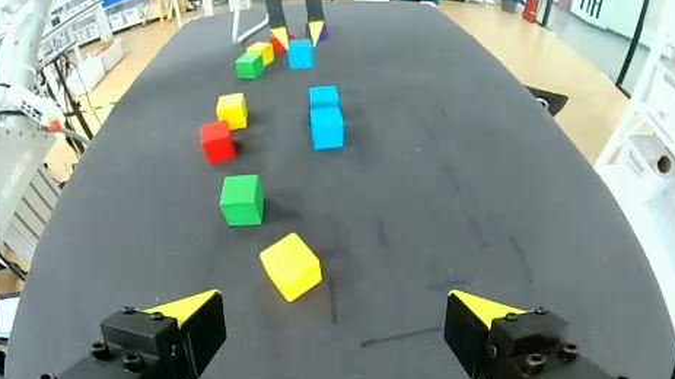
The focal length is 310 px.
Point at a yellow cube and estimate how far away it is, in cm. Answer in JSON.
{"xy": [289, 263], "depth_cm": 19.3}
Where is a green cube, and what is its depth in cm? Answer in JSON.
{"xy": [241, 197], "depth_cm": 23.1}
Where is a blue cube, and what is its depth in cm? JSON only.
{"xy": [325, 118], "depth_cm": 29.9}
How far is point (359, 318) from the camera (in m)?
0.199
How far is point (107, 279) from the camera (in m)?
0.205
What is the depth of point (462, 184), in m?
0.281
